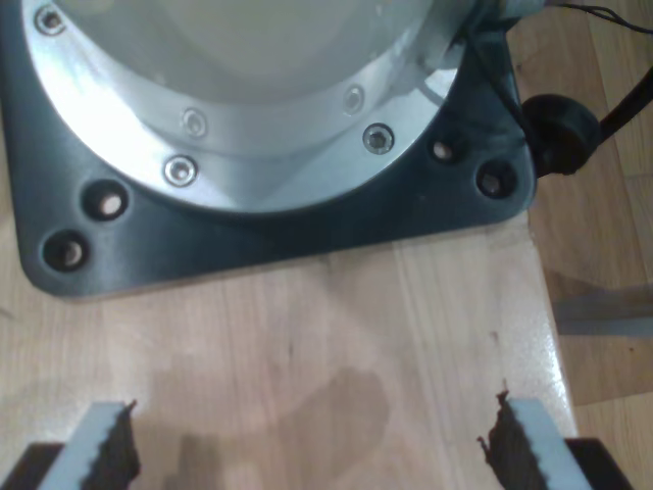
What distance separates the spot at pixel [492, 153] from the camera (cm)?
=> 18.6 cm
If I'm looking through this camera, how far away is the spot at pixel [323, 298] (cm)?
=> 18.2 cm
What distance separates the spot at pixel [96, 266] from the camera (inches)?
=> 6.7 in
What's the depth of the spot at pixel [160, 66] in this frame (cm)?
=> 9.2 cm
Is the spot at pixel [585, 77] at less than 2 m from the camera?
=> yes
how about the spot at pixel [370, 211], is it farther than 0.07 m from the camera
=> yes
